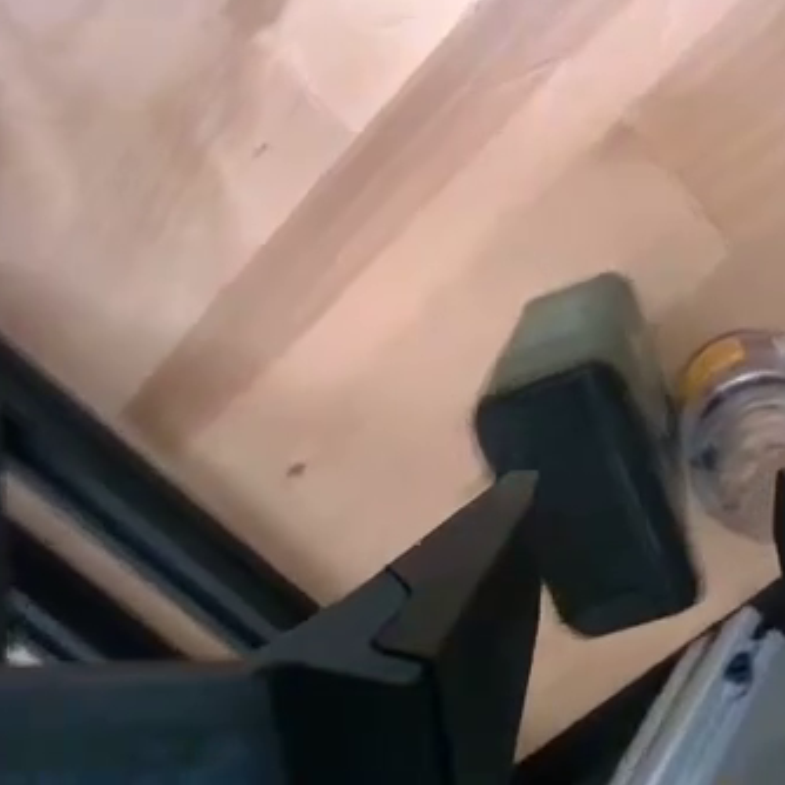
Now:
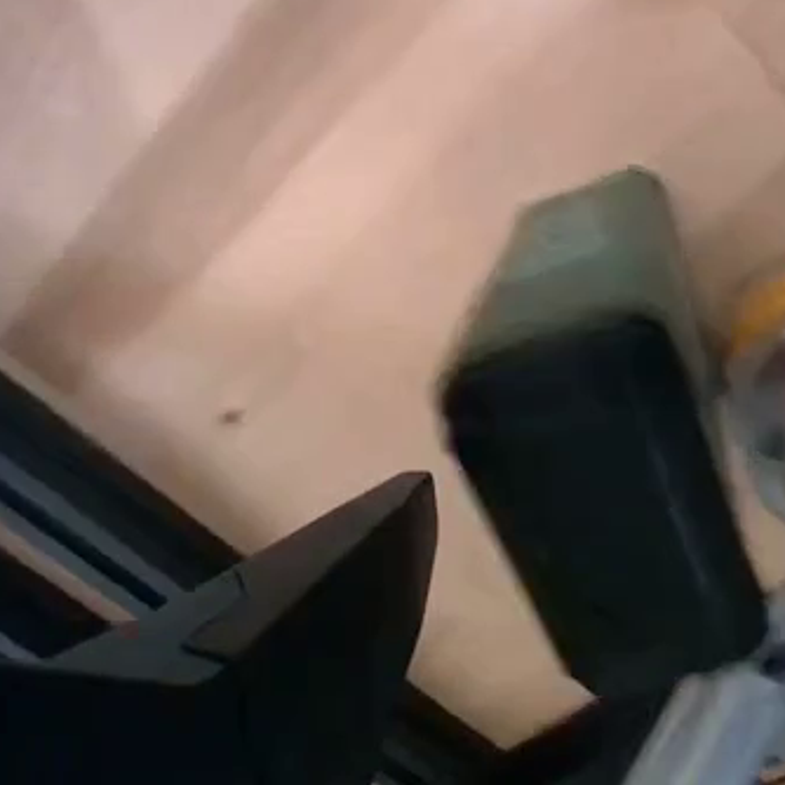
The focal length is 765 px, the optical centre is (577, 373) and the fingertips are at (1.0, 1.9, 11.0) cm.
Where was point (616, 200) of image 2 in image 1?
[593, 292]
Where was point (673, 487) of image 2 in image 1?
[632, 484]
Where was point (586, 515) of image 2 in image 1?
[571, 500]
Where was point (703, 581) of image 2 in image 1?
[650, 544]
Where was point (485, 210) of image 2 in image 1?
[498, 307]
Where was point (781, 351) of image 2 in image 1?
[713, 398]
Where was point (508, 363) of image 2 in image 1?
[515, 399]
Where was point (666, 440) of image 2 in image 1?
[623, 450]
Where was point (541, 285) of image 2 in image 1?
[539, 350]
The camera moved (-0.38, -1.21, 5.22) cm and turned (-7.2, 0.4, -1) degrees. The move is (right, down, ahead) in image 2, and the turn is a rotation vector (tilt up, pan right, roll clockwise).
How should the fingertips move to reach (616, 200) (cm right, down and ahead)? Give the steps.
In image 1: (593, 292)
Lens distortion: small
Without the rotation = (593, 292) rotated by (7.2, -0.4, 1) degrees = (590, 193)
Disparity in x = 590 - 616 = -26 px
Pixels from centre = 590 - 577 = 13 px
Depth = (focal length * move right - pixels from centre * move ahead) / disparity = (765 * (-0.38) - 13 * 5.22) / (-26) = (-290.7 - 67.86) / (-26) = -358.56 / (-26) = 13.8 cm
Right of the camera = (x - centre x) * depth / focal length = (616 - 577) * 13.8 / 765 = 0.7 cm
Down from the camera = (y - centre y) * depth / focal length = (200 - 373) * 13.8 / 765 = -3.1 cm
From the fingertips = (right, down, depth) - fingertips = (0.7, -3.1, 13.8) - (1.0, 1.9, 11.0) = (-0.3, -5.0, 2.8) cm
Between the fingers? no
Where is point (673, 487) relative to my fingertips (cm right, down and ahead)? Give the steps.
In image 1: (632, 484)
Lens distortion: small
Without the rotation = (632, 484) rotated by (7.2, -0.4, 1) degrees = (625, 388)
Disparity in y = 388 - 487 = -99 px
Pixels from centre = 388 - 373 = 15 px
Depth = (focal length * move down - pixels from centre * move ahead) / disparity = (765 * (-1.21) - 15 * 5.22) / (-99) = (-925.65 - 78.3) / (-99) = -1003.95 / (-99) = 10.1 cm
Right of the camera = (x - centre x) * depth / focal length = (673 - 577) * 10.1 / 765 = 1.3 cm
Down from the camera = (y - centre y) * depth / focal length = (487 - 373) * 10.1 / 765 = 1.5 cm
From the fingertips = (right, down, depth) - fingertips = (1.3, 1.5, 10.1) - (1.0, 1.9, 11.0) = (0.3, -0.4, -0.9) cm
Between the fingers? yes
